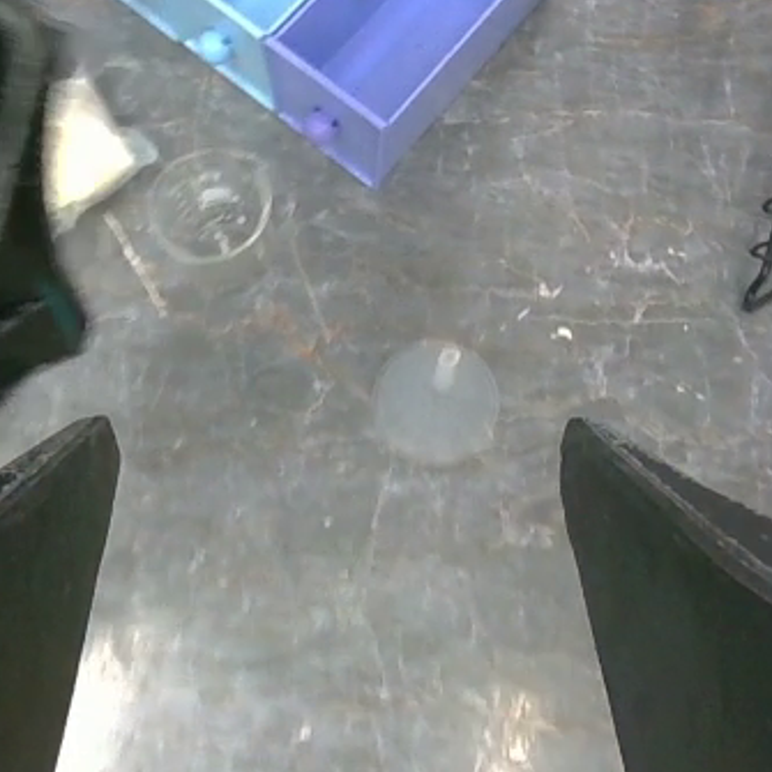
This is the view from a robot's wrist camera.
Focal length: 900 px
Estimate the funnel's real width, not how big it looks in the image.

65 mm

Depth of the funnel from the viewer?

461 mm

